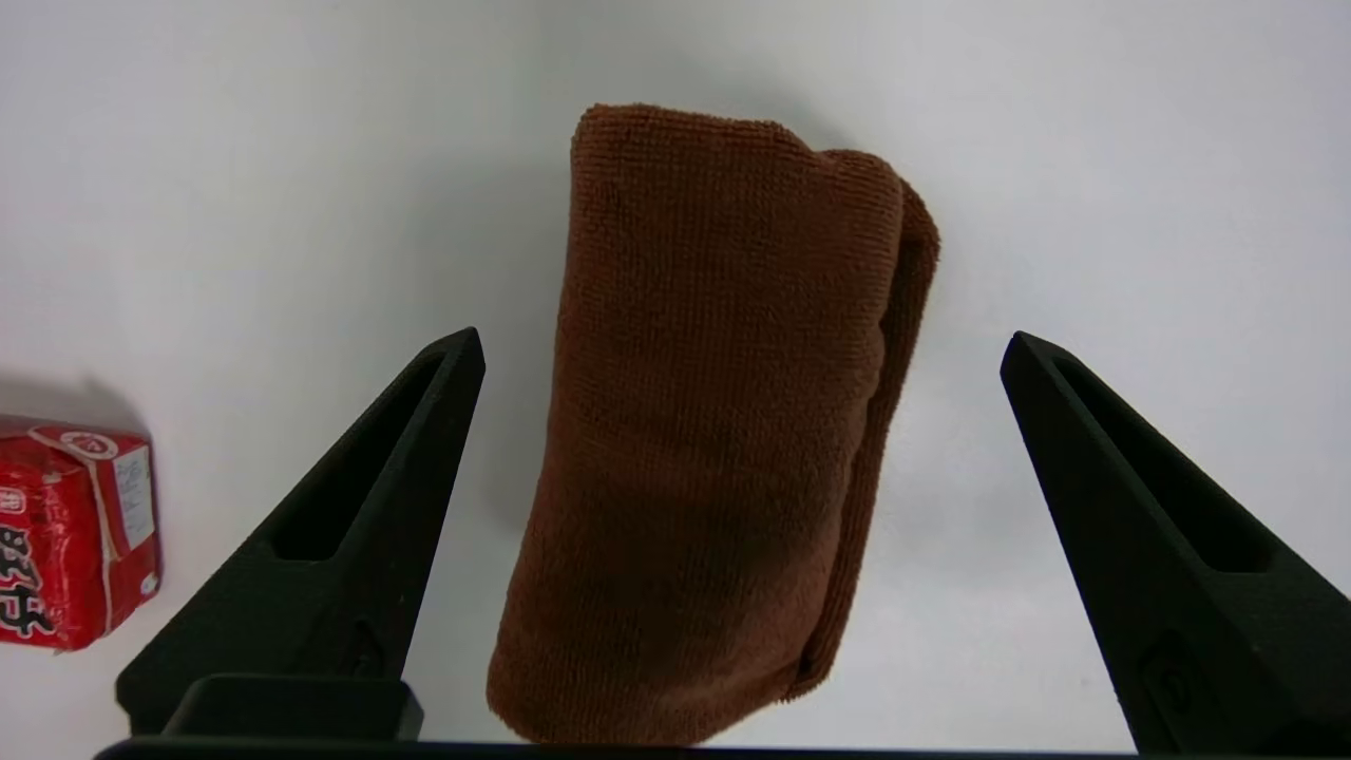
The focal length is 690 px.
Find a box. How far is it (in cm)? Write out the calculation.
Location: (77, 481)
Edges: (80, 426), (80, 648)
Span in pixels = 648 - 426 = 222 px
True span: about 5.6 cm
Depth = focal length * true span / span in pixels = 690 * 5.6 / 222 = 17.4 cm
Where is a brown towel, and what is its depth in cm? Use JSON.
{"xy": [753, 244], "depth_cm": 11.4}
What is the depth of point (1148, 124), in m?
0.17
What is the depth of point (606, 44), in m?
0.17
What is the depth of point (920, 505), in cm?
18.7
